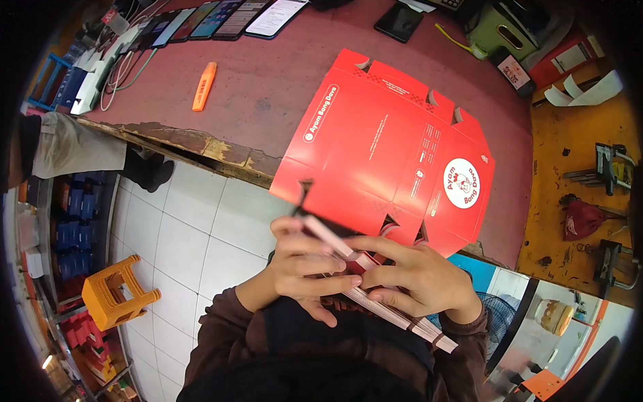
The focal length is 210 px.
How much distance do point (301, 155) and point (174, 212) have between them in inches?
46.16

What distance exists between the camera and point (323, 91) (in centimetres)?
29.5

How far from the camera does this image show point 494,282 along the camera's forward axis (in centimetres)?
108.8

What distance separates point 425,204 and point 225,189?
3.450ft

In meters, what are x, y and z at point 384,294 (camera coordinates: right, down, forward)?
(0.061, 0.090, 0.182)

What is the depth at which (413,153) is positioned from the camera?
0.968ft

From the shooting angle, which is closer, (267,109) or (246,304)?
(246,304)

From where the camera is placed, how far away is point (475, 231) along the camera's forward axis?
29.0 cm

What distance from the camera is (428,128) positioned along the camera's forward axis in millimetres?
298

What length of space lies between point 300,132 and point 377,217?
6.41 inches

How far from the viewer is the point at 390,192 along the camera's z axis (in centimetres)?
29.1

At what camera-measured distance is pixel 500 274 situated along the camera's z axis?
109.7 cm

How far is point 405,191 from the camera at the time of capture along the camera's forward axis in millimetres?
291

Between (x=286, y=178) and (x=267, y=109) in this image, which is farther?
(x=267, y=109)

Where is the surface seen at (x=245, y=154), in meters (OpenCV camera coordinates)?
(-0.119, -0.074, 0.310)

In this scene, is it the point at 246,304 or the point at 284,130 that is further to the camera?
the point at 284,130

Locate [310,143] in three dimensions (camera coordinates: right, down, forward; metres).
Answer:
(-0.015, -0.081, 0.291)

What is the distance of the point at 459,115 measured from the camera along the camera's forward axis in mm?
305

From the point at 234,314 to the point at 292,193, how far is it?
0.205 metres

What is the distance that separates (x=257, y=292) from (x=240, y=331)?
6.8 cm

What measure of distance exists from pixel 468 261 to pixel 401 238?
3.411 ft
